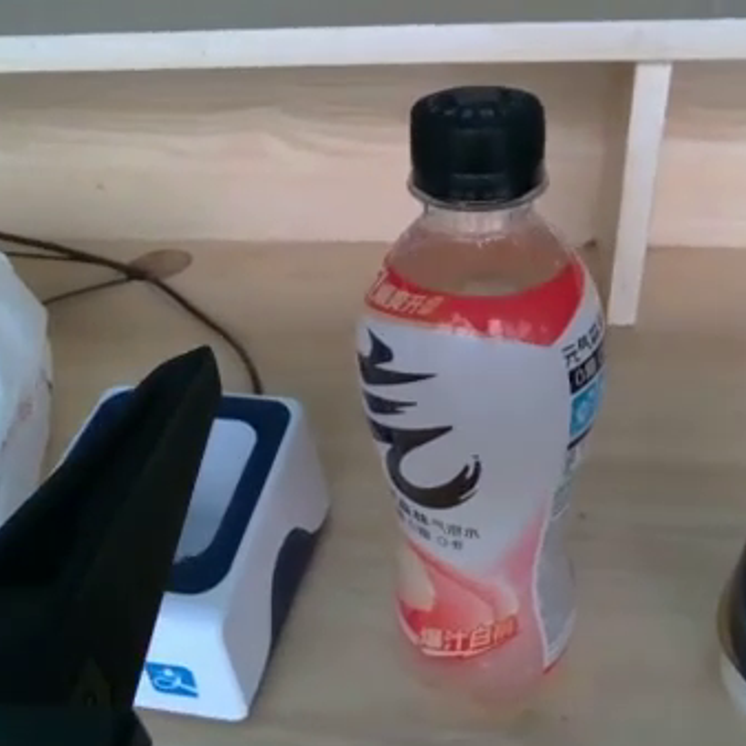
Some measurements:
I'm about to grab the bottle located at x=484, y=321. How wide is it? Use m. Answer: ~0.060 m.
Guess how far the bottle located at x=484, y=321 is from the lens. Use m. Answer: ~0.163 m.
